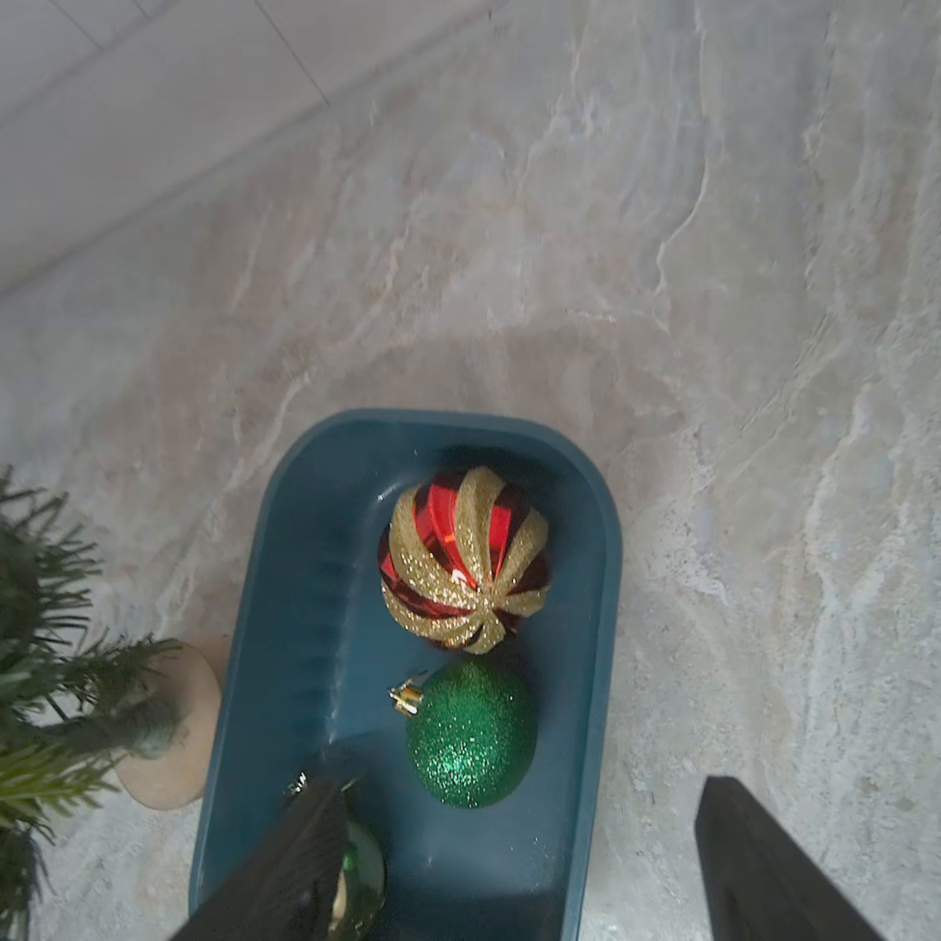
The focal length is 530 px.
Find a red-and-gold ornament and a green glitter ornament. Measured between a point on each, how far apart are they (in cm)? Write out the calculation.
Red-and-gold ornament: pixel (466, 573), depth: about 20.5 cm
Green glitter ornament: pixel (472, 730), depth: about 21.7 cm
Offset in the image plane: about 6.2 cm
Depth offset = 21.7 - 20.5 = 1.2 cm
Straight-line distance = sqrt(offset in the image plane^2 + depth offset^2) = sqrt(6.2^2 + 1.2^2) = 6.3 cm
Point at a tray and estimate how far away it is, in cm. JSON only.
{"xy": [482, 870], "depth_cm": 25.6}
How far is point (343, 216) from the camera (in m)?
0.346
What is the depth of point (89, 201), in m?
0.390
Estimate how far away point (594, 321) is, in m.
0.279
